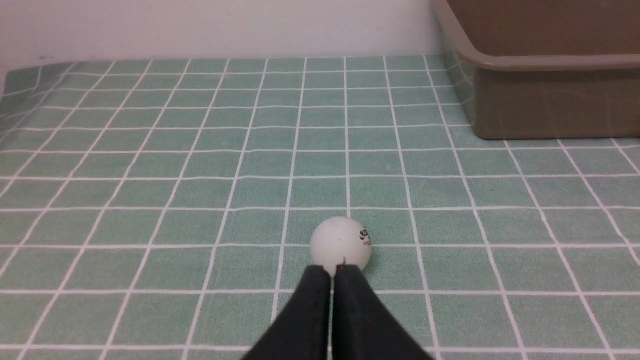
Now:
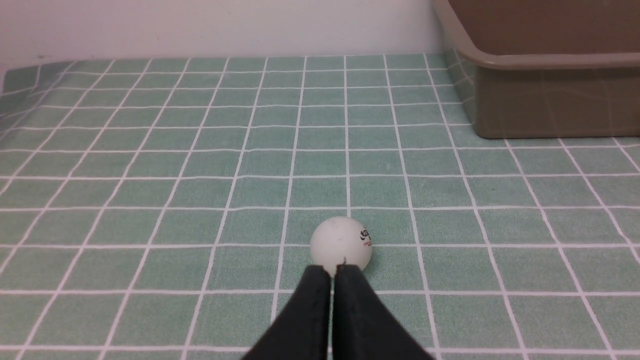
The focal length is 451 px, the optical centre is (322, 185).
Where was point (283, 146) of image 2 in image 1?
[283, 147]
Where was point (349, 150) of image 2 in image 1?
[349, 150]
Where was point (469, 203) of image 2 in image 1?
[468, 203]
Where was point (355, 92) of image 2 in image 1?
[355, 93]
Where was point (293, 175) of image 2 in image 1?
[293, 175]
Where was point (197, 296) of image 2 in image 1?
[198, 295]
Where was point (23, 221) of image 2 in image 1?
[25, 221]
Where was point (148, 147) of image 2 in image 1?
[149, 147]
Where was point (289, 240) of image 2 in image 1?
[289, 240]
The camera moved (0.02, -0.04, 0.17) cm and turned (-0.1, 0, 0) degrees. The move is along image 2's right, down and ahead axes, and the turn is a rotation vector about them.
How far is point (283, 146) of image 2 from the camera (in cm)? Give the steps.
Same point in image 1: (283, 147)
Lens distortion: small
Without the rotation = (283, 147) rotated by (0.1, 0, 0) degrees = (283, 146)
Disparity in x = 283 - 283 = 0 px, too small to triangulate
Depth ≈ 39.6 cm
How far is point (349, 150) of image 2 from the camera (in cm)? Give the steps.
Same point in image 1: (349, 150)
Lens distortion: small
Without the rotation = (349, 150) rotated by (0.1, 0, 0) degrees = (349, 149)
Disparity in y = 149 - 150 = -1 px, too small to triangulate
Depth ≈ 38.9 cm
